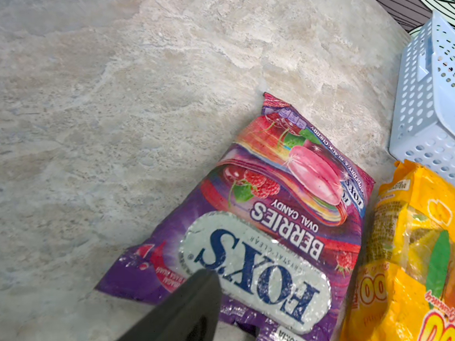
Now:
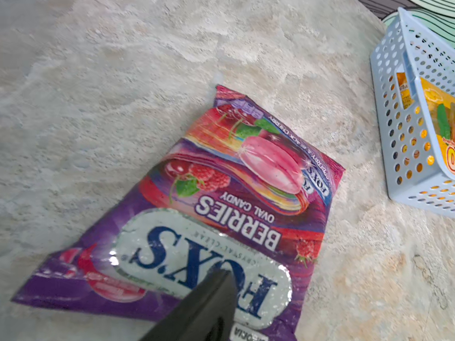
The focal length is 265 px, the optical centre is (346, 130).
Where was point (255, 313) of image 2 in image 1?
[299, 319]
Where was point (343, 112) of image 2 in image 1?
[372, 124]
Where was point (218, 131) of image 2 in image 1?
[268, 139]
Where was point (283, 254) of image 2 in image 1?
[325, 264]
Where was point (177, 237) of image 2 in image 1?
[236, 240]
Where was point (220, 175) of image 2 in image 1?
[271, 182]
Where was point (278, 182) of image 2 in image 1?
[321, 193]
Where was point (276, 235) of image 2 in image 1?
[319, 245]
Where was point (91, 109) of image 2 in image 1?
[155, 109]
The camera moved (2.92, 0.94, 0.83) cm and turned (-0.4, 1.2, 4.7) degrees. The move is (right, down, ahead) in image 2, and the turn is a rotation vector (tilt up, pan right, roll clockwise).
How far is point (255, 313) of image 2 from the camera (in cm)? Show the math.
Match in image 1: (299, 319)
Lens distortion: small, but non-square pixels can throw off triangulation
Depth ≈ 15.2 cm
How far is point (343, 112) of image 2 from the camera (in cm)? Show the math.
Match in image 1: (372, 124)
Lens distortion: small
Without the rotation = (372, 124) rotated by (0.4, -1.2, -4.7) degrees = (366, 120)
Shift in x = 366 − 343 = 23 px
Pixels from centre = 366 − 346 = 20 px
Depth = (focal length × move right − pixels from centre × move ahead) / shift = (265 × 2.92 − 20 × 0.83) / 23 = (773.8 − 16.6) / 23 = 757.2 / 23 = 32.9 cm
